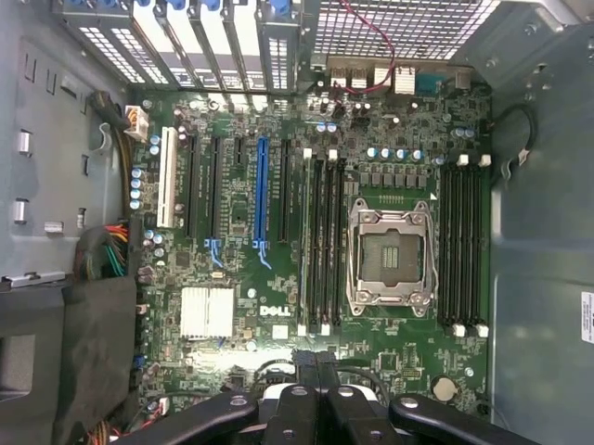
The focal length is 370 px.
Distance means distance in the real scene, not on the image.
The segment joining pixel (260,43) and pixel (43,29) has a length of 0.13 metres.
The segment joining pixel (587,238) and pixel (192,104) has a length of 0.32 metres.
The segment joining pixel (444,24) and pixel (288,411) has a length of 0.27 metres.
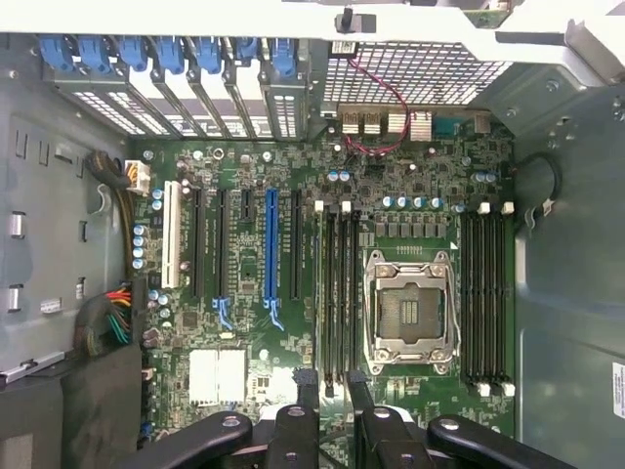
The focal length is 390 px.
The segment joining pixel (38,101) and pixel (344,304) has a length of 0.25 metres.
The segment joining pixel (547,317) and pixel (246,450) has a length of 0.28 metres.
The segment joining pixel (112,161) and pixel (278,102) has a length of 0.14 metres.
